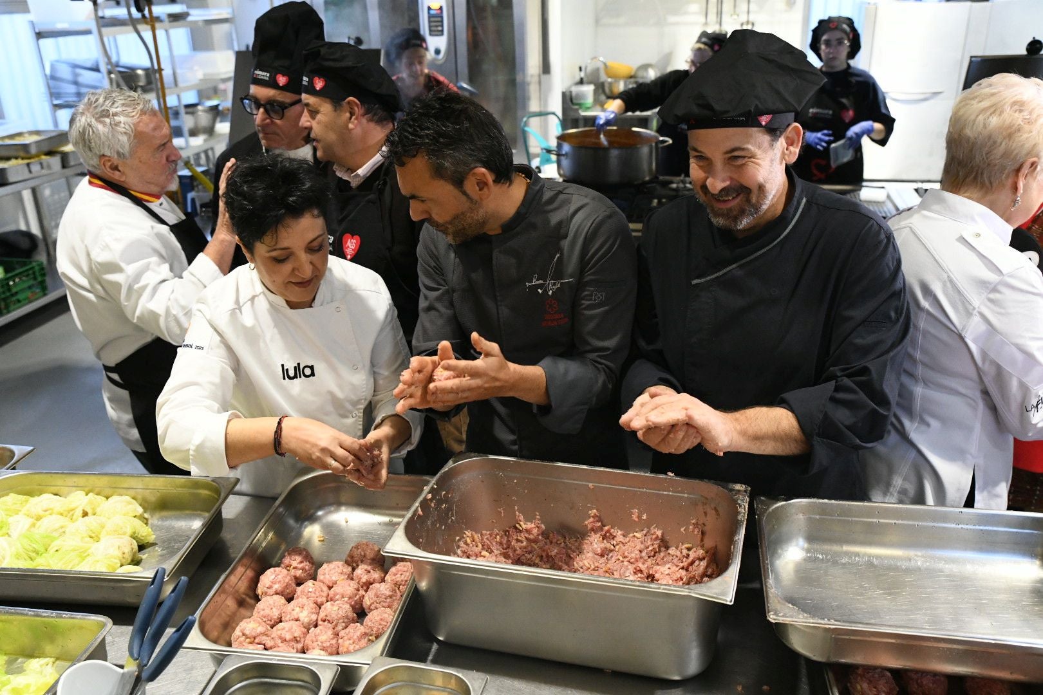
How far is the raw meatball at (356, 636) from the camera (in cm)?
149.5
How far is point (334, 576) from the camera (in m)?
1.692
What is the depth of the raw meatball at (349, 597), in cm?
162.4
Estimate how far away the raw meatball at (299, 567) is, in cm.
170.5
